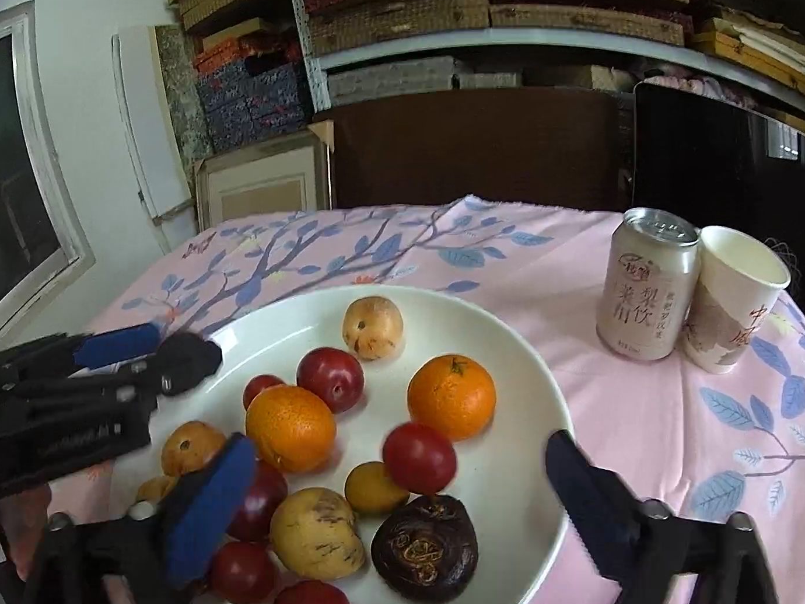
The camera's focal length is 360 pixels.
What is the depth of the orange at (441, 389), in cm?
18.0
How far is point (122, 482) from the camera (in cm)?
14.8
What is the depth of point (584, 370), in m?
0.210
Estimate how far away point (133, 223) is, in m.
1.026
